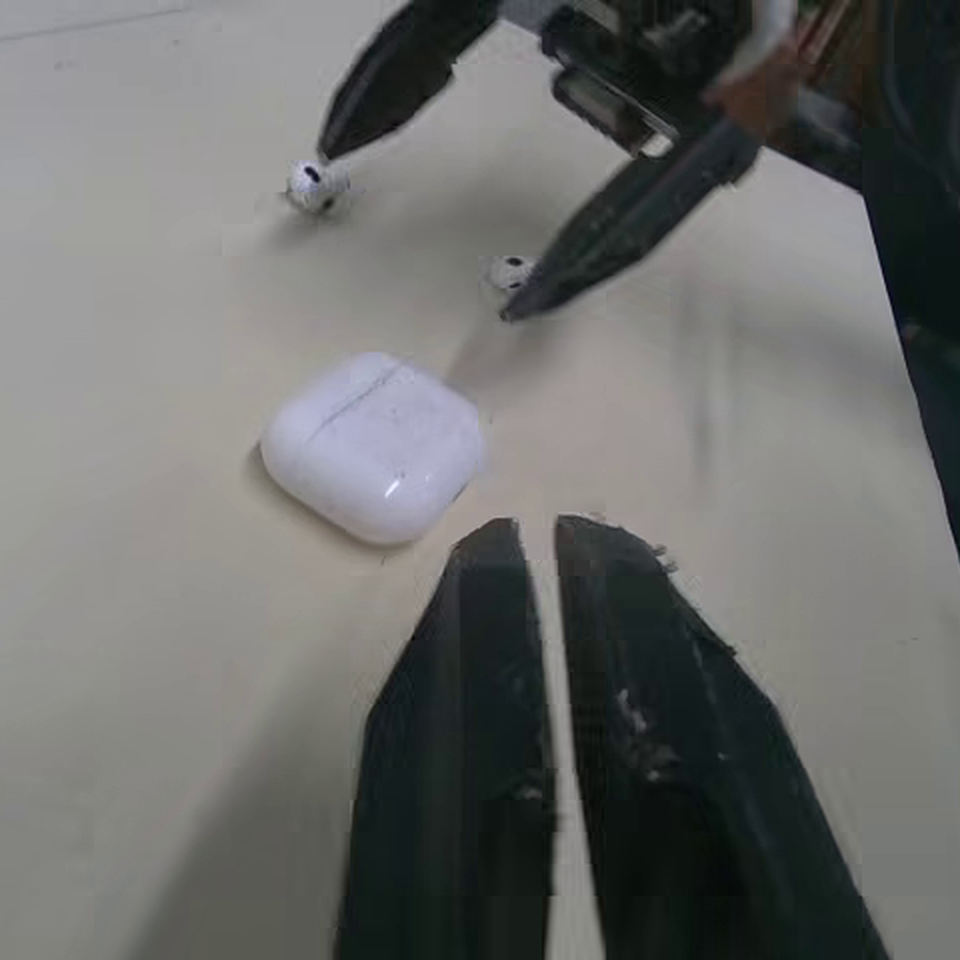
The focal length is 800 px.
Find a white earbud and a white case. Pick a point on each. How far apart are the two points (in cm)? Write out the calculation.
White earbud: at (315, 189), depth: about 26.4 cm
White case: at (379, 445), depth: about 17.6 cm
Gap across the image: about 9.6 cm
Depth gap = 26.4 - 17.6 = 8.8 cm
Straight-line distance = sqrt(gap across the image^2 + depth gap^2) = sqrt(9.6^2 + 8.8^2) = 13.0 cm
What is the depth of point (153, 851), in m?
0.122
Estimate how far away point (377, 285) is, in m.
0.253
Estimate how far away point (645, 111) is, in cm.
22.0
